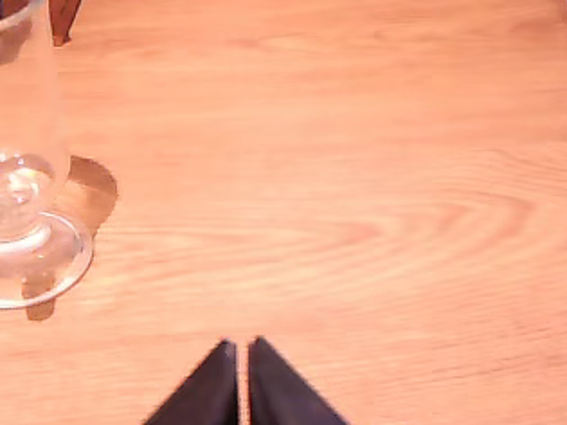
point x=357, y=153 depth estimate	36 cm
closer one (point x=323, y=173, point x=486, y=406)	point x=486, y=406
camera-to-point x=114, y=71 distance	43 cm
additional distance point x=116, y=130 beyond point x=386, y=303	9 cm
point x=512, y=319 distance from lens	29 cm
